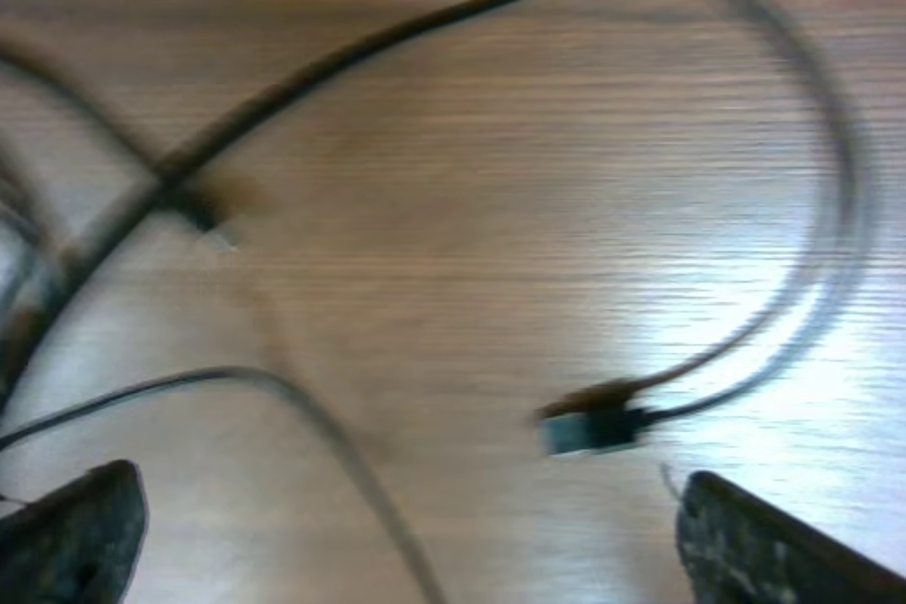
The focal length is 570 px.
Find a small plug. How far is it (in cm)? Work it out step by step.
Pixel: (590, 422)
Edges: (543, 433), (640, 409)
Size in pixels = √((640 − 543)² + (433 − 409)²) = 100 px
Physical size ≈ 3.2 cm
Distance = focal length × physical size / size in pixels = 570 × 3.2 / 100 = 18.2 cm
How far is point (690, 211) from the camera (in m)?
0.15
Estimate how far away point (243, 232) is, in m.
0.16
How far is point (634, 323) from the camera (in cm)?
17.0
